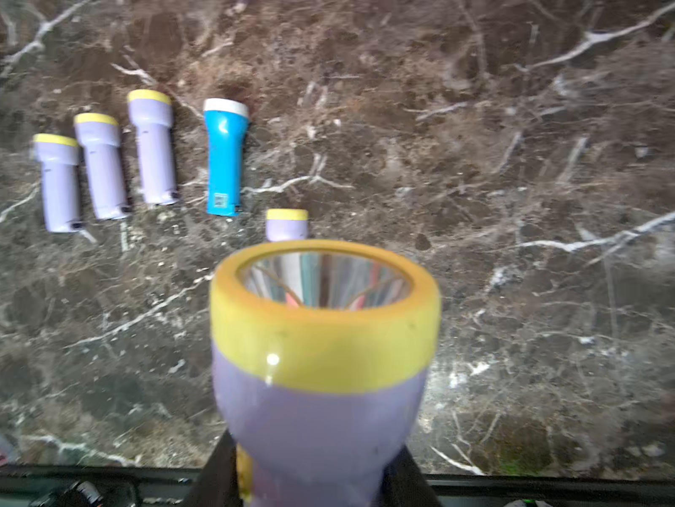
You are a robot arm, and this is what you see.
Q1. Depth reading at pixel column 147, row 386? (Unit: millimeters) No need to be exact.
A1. 380 mm

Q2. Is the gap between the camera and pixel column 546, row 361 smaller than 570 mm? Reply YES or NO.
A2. YES

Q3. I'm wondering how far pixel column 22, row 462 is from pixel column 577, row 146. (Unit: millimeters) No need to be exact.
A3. 896 mm

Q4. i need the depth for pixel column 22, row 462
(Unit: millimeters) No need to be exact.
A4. 430 mm

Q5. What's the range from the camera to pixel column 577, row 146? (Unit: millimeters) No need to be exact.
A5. 288 mm

